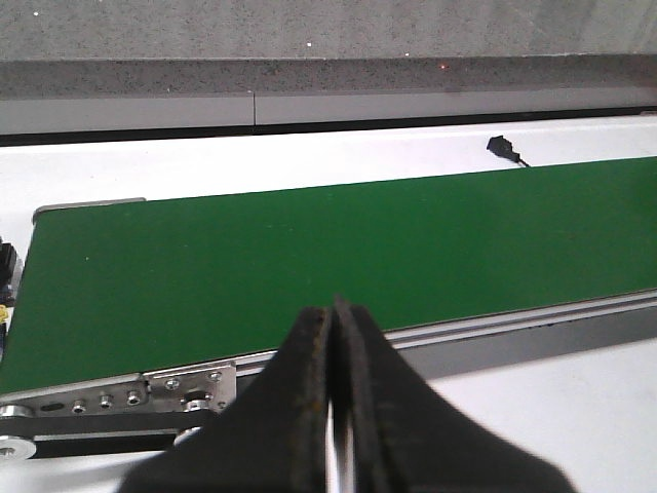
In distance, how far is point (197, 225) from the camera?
1.241 ft

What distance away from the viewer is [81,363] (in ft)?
0.952

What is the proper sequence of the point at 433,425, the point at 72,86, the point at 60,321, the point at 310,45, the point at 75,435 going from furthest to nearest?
1. the point at 310,45
2. the point at 72,86
3. the point at 60,321
4. the point at 75,435
5. the point at 433,425

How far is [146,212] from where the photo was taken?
38.3 cm

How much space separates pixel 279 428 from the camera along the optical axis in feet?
0.220

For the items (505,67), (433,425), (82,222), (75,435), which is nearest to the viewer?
(433,425)

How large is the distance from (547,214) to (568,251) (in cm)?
4.3

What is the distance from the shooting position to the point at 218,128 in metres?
0.581

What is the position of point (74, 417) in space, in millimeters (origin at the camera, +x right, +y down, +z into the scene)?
(-137, 104, 273)

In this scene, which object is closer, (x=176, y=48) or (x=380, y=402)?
(x=380, y=402)

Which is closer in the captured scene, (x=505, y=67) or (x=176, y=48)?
(x=176, y=48)

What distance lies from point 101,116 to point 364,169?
28.8cm

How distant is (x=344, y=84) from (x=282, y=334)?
342 mm

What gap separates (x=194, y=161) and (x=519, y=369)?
37.4cm

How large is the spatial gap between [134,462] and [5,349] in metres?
0.103

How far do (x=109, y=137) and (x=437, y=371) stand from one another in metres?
0.423

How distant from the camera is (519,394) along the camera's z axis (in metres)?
0.375

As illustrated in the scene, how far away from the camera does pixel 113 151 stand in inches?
21.28

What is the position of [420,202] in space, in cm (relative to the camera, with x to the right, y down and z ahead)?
(7.6, -1.7, 41.8)

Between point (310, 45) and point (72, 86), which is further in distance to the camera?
point (310, 45)

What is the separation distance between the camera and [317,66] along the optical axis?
0.545 m

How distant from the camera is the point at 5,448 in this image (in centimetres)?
26.1

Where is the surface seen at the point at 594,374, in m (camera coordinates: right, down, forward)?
(0.205, 0.116, 0.393)
